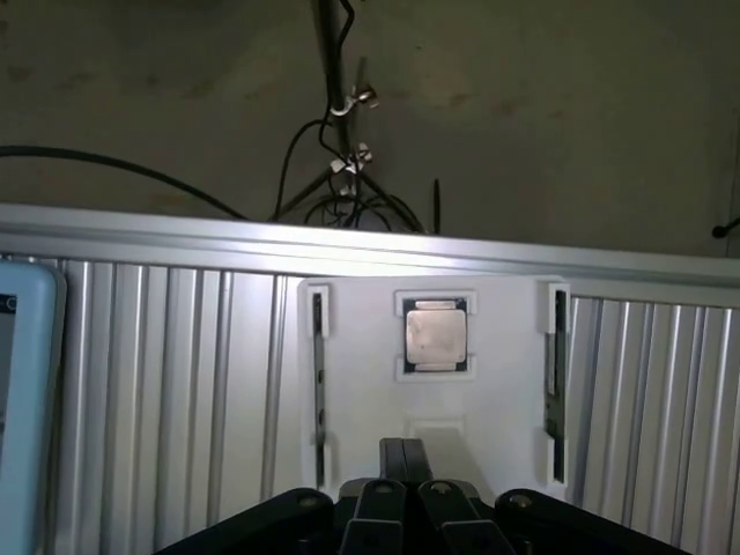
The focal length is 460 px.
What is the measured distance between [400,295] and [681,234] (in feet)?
3.986

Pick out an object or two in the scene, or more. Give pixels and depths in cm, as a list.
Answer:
- square silver processor chip [437, 335]: 32.0 cm
- white holder [498, 392]: 33.5 cm
- ram [318, 389]: 31.2 cm

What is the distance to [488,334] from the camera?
1.095 feet

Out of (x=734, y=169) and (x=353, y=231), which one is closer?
(x=353, y=231)

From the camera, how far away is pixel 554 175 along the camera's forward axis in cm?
119.9

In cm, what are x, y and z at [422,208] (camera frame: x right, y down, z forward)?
(13.9, -19.2, 118.1)

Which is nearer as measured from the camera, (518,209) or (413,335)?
(413,335)

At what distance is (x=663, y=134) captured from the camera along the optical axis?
1.213 metres

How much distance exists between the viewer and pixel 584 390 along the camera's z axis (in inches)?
13.64

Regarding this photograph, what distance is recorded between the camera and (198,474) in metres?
0.340

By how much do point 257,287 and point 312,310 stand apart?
0.058 meters

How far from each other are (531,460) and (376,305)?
0.539 ft

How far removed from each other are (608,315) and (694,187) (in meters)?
1.146

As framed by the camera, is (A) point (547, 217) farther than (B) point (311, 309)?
Yes

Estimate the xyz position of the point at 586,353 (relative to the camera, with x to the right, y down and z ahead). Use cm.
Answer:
(16.6, 5.4, 34.6)

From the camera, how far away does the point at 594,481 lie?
1.146 feet

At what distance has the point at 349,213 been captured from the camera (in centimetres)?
106.4

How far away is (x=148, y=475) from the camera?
1.110 feet
